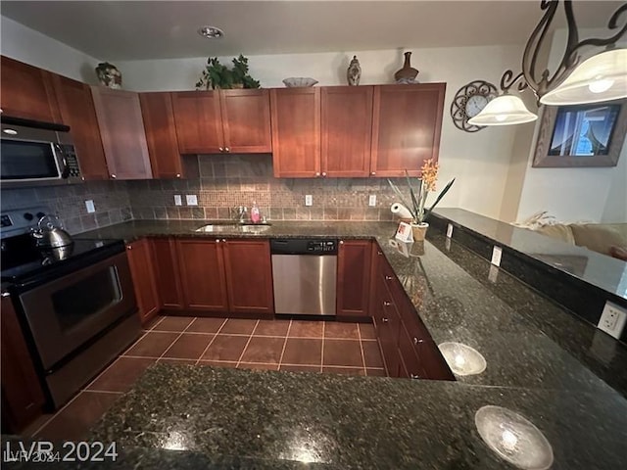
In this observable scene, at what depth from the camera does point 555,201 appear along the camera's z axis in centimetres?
246

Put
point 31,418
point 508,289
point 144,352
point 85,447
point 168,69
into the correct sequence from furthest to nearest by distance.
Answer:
point 168,69
point 144,352
point 31,418
point 508,289
point 85,447

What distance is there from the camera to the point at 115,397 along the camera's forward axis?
69.1 inches

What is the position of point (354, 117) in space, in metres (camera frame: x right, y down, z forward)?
(0.38, -1.09, 2.35)

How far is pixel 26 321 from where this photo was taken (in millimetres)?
1447

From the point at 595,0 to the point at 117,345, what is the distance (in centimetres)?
440

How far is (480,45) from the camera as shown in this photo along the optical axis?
2410 millimetres

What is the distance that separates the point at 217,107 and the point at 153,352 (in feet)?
7.50

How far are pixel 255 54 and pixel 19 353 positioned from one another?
2.94 metres

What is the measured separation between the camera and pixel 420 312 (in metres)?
1.04

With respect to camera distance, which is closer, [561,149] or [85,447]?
[85,447]

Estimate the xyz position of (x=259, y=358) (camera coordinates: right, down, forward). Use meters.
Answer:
(-0.45, 1.02, 2.08)

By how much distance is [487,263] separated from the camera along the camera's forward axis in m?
1.60

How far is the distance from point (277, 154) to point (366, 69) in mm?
1247

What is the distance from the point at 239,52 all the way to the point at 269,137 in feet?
3.00

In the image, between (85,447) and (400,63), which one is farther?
(400,63)

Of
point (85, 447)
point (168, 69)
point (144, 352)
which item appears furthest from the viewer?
point (168, 69)

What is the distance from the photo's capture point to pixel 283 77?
8.54 ft

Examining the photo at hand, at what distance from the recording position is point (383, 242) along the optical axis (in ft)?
6.89

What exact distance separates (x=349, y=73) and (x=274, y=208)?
1.53 metres

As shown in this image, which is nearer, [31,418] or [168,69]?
[31,418]

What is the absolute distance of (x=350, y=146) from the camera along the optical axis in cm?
241

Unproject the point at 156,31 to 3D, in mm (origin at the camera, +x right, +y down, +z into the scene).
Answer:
(-1294, -1673, 2072)
